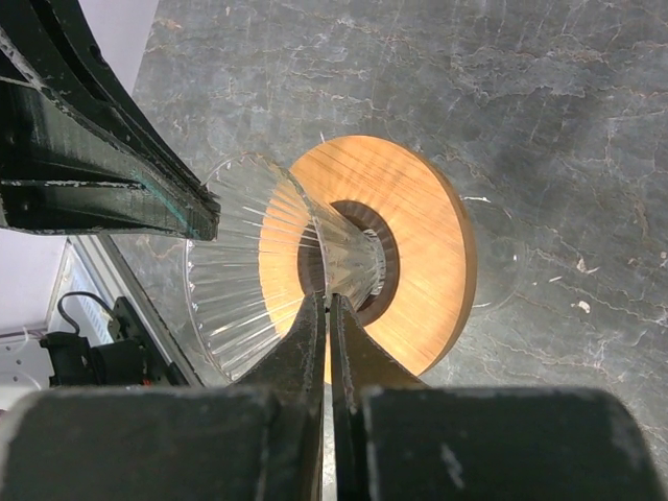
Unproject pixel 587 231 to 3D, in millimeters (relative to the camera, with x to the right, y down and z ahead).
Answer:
(156, -12, 275)

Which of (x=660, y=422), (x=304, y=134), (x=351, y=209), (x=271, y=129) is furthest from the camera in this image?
(x=271, y=129)

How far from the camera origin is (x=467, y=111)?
321mm

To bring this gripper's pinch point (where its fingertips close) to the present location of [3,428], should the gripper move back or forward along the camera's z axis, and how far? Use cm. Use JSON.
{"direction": "back", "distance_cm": 11.7}

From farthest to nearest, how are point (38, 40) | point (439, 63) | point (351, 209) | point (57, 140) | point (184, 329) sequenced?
1. point (184, 329)
2. point (439, 63)
3. point (351, 209)
4. point (57, 140)
5. point (38, 40)

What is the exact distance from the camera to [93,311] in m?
0.73

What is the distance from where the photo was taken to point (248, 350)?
0.665 feet

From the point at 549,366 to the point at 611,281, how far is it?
6.8 cm

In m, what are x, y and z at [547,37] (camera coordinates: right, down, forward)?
(0.137, -0.137, 0.285)

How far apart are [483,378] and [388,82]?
0.783 feet

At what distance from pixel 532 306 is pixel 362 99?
0.697 feet

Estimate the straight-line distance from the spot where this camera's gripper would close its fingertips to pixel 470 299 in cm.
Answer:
6.2

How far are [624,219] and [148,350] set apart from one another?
56.2 cm

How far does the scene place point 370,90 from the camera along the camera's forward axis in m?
0.37

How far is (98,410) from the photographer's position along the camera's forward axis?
0.109 feet

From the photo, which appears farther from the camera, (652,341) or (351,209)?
(652,341)

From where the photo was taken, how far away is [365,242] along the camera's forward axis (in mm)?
193

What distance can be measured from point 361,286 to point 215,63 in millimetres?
420

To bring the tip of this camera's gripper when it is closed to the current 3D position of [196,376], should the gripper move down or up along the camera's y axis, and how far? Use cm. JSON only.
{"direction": "down", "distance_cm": 13.8}

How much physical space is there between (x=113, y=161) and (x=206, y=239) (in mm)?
49

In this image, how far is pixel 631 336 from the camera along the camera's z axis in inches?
10.33

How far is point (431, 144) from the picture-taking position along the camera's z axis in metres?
0.34

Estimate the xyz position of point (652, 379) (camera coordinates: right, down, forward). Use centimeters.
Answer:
(18.4, 7.5, 25.7)

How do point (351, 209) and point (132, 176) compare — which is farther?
point (351, 209)

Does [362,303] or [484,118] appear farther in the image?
[484,118]

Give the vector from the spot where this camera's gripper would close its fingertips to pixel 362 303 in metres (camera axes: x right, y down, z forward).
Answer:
(0.014, 0.005, 0.043)

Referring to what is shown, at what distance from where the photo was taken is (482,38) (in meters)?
0.31
